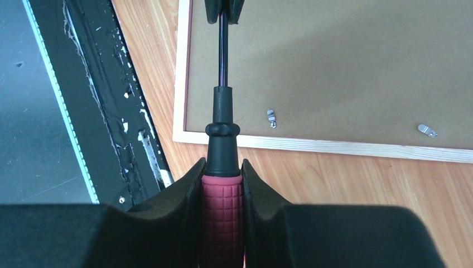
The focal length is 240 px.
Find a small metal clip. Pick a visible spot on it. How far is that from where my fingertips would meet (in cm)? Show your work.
Where the fingertips would meet: pixel (224, 164), depth ≈ 14.9 cm
Small metal clip: pixel (423, 128), depth ≈ 26.2 cm
Ahead = object depth - fingertip depth = 26.2 - 14.9 = 11.3 cm
Right of the fingertips ≈ 21.4 cm
Down from the fingertips ≈ -2.5 cm
Total distance = √(ahead² + right² + down²) = √(11.3² + 21.4² + (-2.5)²) = 24.3 cm
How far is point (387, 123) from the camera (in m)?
0.271
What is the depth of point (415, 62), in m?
0.263
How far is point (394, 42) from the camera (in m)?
0.266
